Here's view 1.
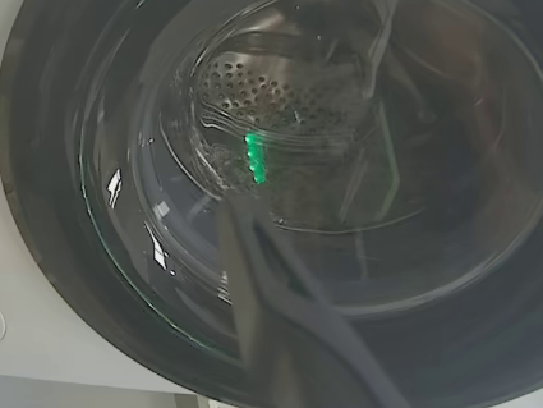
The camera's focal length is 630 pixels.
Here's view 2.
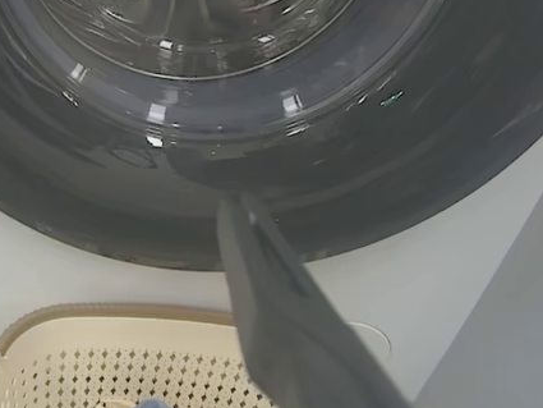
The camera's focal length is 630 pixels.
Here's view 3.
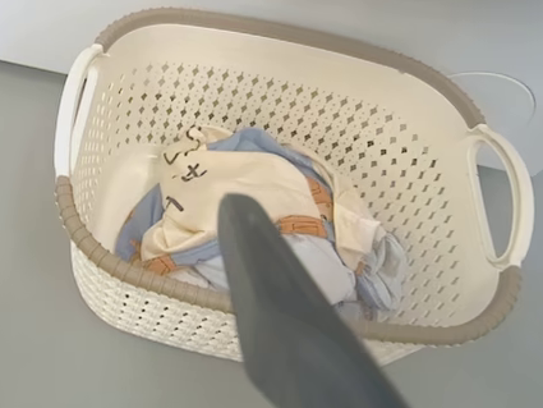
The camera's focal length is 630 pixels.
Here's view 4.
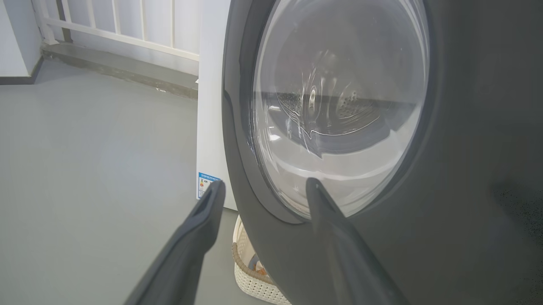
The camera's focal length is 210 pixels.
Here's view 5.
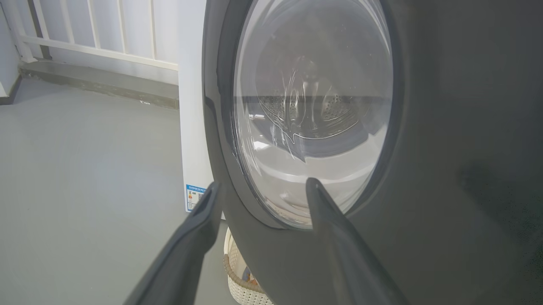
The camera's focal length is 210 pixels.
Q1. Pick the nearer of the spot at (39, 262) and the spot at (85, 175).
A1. The spot at (39, 262) is closer.

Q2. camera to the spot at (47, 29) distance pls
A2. Its depth is about 112.8 cm.

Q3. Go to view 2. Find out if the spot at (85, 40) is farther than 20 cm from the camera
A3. yes

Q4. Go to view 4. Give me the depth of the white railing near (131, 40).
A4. Roughly 121.0 cm from the viewpoint.

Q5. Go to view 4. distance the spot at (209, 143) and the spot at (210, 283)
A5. Just about 32.7 cm.

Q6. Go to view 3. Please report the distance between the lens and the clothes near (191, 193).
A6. The depth is 44.1 cm.

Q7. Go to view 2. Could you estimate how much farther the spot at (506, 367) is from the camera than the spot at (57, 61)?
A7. The gap is 38.0 cm.

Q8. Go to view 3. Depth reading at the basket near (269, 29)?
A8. It's roughly 46.0 cm from the lens.

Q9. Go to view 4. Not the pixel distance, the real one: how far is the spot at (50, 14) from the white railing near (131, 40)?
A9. Close to 49.9 cm.

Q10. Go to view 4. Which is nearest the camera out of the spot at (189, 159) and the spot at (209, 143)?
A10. The spot at (209, 143) is the nearer one.

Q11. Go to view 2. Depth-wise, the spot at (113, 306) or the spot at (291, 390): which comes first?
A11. The spot at (291, 390) is nearer.

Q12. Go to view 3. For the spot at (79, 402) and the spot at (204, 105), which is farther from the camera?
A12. I'd go with the spot at (204, 105).

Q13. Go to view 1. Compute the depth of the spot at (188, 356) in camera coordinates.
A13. 53.8 cm from the camera.

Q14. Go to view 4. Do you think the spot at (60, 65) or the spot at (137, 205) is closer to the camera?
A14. The spot at (137, 205) sits closer.

